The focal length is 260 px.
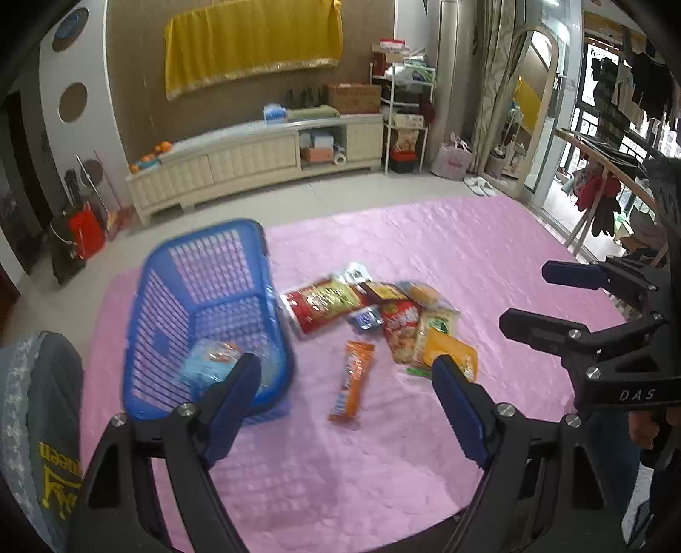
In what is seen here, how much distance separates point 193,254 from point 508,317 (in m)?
0.381

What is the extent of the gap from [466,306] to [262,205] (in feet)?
4.358

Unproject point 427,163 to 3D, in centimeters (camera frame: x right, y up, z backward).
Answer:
(63.4, 92.5, -176.6)

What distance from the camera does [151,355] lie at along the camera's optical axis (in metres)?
0.235

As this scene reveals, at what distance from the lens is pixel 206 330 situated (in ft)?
1.193

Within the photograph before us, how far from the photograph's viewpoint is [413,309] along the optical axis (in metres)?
0.375

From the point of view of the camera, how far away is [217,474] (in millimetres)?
221

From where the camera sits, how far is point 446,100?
138.8 centimetres

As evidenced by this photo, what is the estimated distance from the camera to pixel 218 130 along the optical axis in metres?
1.373

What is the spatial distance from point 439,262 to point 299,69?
1.714 m

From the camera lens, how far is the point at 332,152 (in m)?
1.551

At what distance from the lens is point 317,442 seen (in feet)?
0.862

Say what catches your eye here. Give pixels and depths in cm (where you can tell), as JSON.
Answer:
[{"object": "pink cloth", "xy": [426, 238], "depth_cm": 52.0}, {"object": "orange-yellow pouch", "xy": [447, 351]}, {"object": "long orange bar", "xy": [353, 383], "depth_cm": 29.7}, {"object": "blue plastic basket", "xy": [200, 272], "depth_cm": 35.7}, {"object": "big red bag", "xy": [324, 304], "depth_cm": 36.9}]

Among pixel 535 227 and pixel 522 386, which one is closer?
pixel 522 386

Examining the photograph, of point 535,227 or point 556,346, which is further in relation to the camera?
point 535,227

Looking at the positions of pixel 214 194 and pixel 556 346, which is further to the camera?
pixel 214 194

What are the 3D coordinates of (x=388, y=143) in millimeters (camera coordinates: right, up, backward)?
(301, 965, -1584)

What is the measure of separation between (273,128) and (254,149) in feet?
0.554
